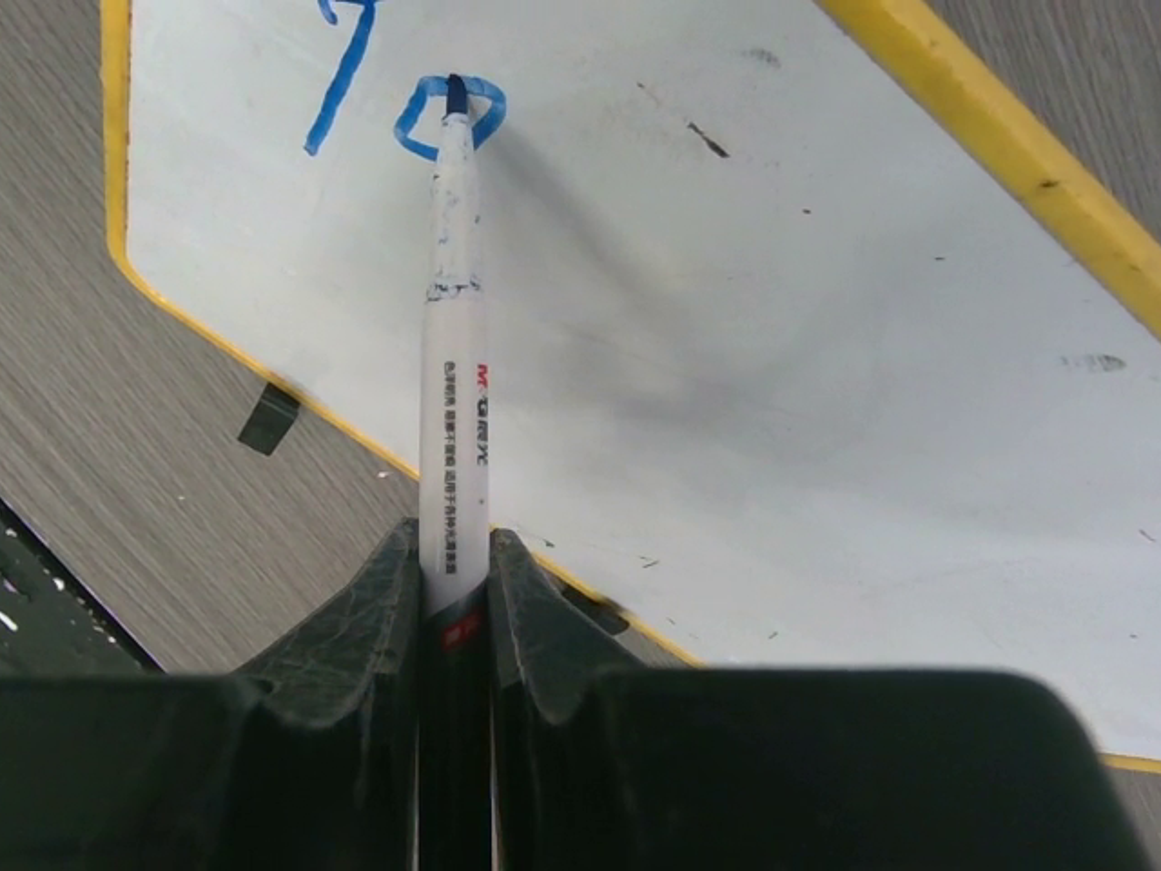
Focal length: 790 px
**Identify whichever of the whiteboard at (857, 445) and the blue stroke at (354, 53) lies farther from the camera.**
whiteboard

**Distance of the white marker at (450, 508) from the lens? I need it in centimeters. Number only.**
12

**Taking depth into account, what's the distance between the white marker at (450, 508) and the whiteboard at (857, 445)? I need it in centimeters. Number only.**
8

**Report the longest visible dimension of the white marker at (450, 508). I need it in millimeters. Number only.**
79

